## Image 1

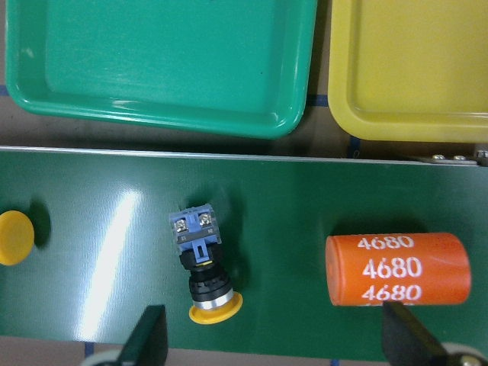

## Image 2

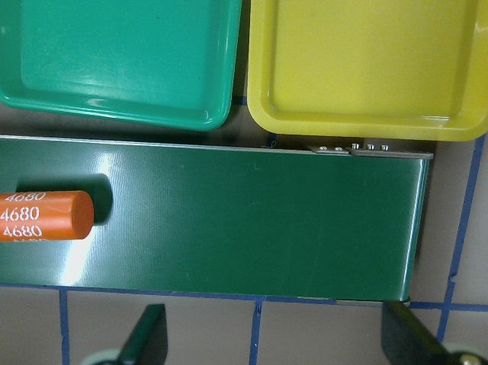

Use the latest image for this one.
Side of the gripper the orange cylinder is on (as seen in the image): left
